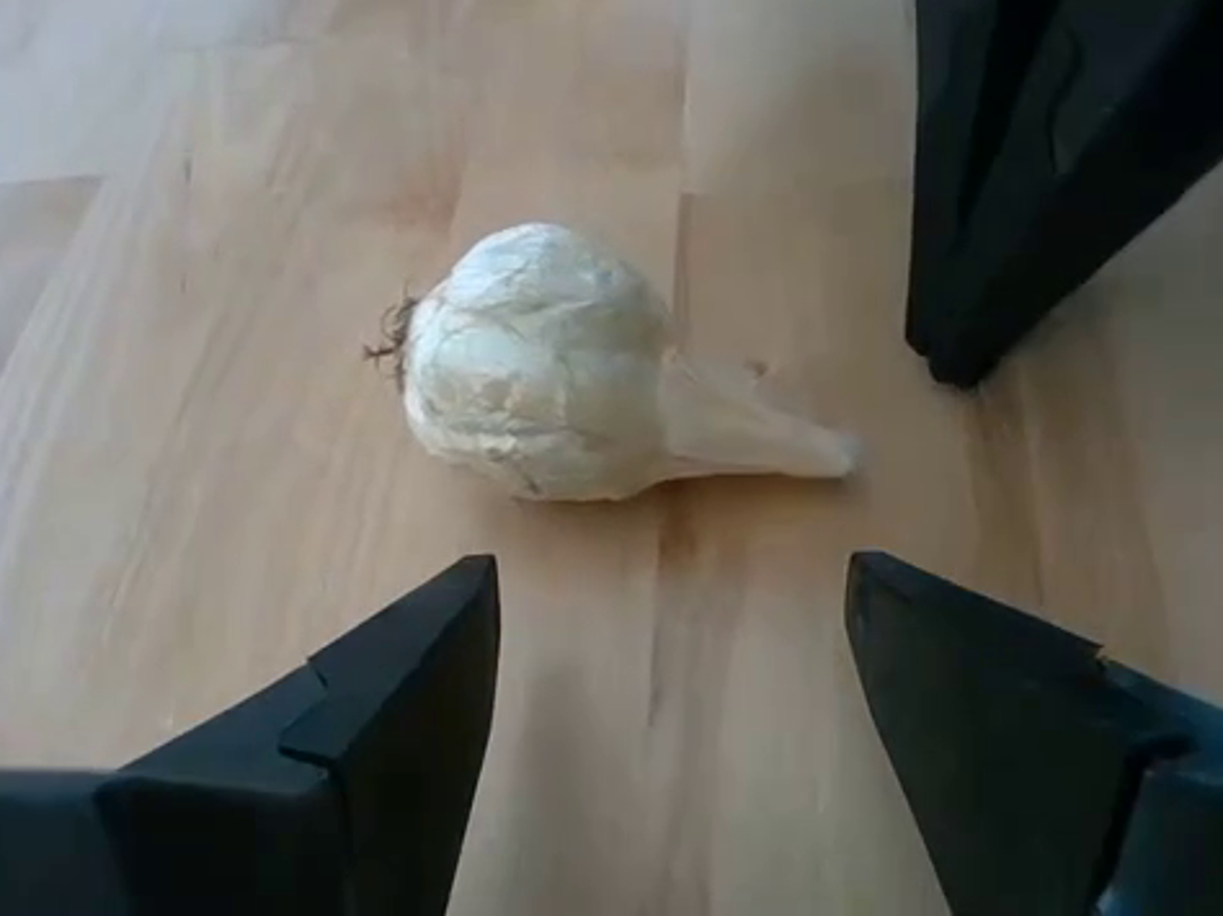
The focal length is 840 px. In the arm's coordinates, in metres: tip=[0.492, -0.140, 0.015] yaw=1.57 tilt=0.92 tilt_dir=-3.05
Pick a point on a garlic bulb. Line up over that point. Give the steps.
Garlic bulb: at (561, 398)
Spot straight below the gripper: (674, 646)
Gap right in the picture ≈ -0.013 m
Gap up in the picture ≈ 0.025 m
Picture right, in the arm's axes = (cos(yaw), sin(yaw)) = (cos(1.57), sin(1.57)) = (0.001, 1.000)
Picture up, in the arm's axes = (-sin(yaw), cos(yaw)) = (-1.000, 0.001)
Move = gap right × picture right + gap up × picture up = -0.013 × (0.001, 1.000) + 0.025 × (-1.000, 0.001) = (-0.025, -0.013) m
Target = tip + move = (0.492, -0.140) + (-0.025, -0.013) = (0.467, -0.153) m
Length of the move = √((-0.025)² + (-0.013)²) = 0.028 m
Lined up to begin with (within 0.02 m)? 0.028 ≥ 0.02, so no
